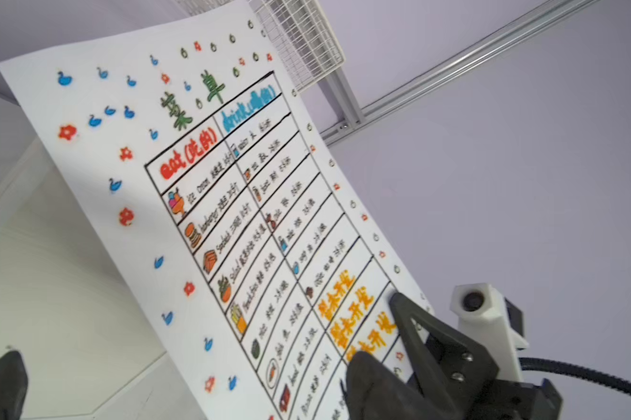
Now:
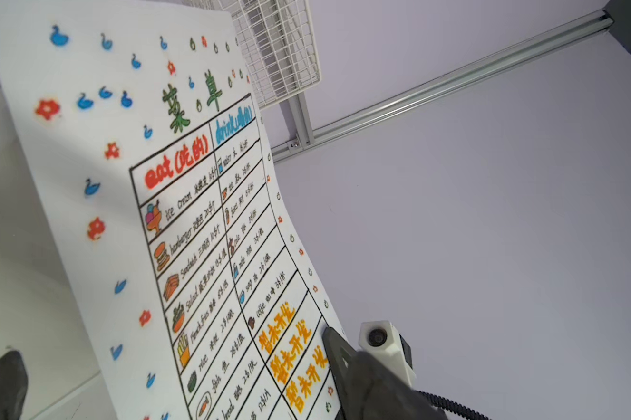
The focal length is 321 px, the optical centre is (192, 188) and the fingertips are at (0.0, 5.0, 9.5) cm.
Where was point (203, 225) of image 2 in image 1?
[229, 205]
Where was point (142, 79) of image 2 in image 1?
[140, 93]
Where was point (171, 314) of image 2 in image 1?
[216, 286]
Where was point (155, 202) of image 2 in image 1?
[174, 190]
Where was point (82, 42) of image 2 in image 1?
[83, 78]
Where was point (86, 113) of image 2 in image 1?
[97, 129]
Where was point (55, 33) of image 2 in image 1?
[61, 77]
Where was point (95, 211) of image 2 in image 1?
[122, 203]
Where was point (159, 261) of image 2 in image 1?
[191, 239]
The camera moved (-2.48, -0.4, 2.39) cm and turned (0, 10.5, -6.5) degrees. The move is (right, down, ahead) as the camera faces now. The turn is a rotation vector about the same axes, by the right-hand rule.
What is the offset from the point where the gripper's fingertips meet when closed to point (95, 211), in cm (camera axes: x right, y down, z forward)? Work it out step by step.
In image 1: (122, 203)
Lens distortion: small
Corrected for the turn = (122, 203) rotated by (0, -10.5, 6.5) degrees = (56, 192)
Shift in x = 56 - 95 = -39 px
Pixels from centre = 56 - 192 = -136 px
Depth = (focal length * move right - pixels from centre * move ahead) / shift = (321 * (-2.48) - (-136) * 2.39) / (-39) = (-796.08 - (-325.04)) / (-39) = -471.04 / (-39) = 12.1 cm
Right of the camera = (x - centre x) * depth / focal length = (95 - 192) * 12.1 / 321 = -3.7 cm
Down from the camera = (y - centre y) * depth / focal length = (211 - 188) * 12.1 / 321 = 0.9 cm
From the fingertips = (right, down, depth) - fingertips = (-3.7, 0.9, 12.1) - (0.0, 5.0, 9.5) = (-3.7, -4.1, 2.6) cm
Between the fingers? no
